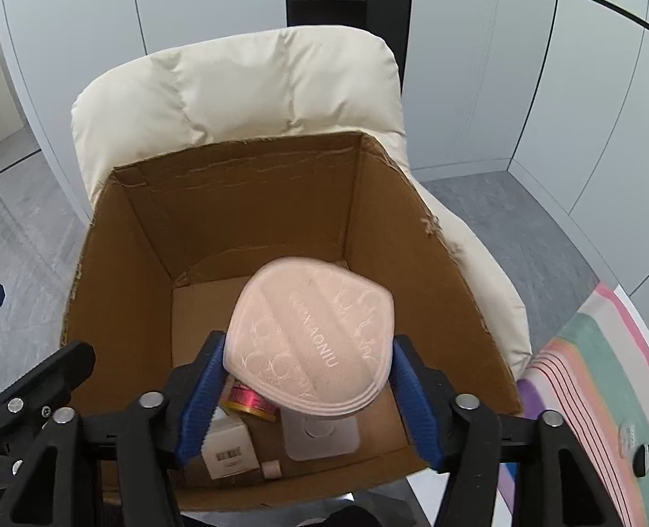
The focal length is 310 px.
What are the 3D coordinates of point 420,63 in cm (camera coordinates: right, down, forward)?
(32.2, -64.5, 83.8)

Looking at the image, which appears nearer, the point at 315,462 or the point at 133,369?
the point at 133,369

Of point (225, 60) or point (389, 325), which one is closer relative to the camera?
point (389, 325)

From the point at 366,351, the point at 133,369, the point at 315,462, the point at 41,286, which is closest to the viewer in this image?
the point at 366,351

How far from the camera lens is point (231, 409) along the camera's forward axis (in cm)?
30.9

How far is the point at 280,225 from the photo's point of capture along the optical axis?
0.40m

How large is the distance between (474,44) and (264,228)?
1.03m

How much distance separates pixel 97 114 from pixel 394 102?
440 mm

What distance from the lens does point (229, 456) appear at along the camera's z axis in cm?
25.2

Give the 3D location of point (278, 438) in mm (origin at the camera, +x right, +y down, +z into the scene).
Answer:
(-49, 194, 308)

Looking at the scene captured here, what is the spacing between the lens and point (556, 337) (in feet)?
1.21

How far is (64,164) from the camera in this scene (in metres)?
0.68

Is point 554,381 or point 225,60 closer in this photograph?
point 554,381

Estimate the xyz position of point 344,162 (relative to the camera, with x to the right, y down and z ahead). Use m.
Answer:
(0.023, -0.112, 0.335)

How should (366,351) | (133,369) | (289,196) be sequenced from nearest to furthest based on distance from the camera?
(366,351), (133,369), (289,196)

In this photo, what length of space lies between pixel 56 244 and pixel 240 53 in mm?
1271

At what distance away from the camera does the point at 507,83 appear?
971 millimetres

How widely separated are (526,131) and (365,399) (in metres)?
1.59

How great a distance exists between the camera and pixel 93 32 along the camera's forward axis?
45.1 centimetres

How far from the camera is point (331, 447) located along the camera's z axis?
29.2 cm

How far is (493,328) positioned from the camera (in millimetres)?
315

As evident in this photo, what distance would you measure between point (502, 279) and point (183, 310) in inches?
16.27

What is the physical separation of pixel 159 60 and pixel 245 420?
0.50 metres
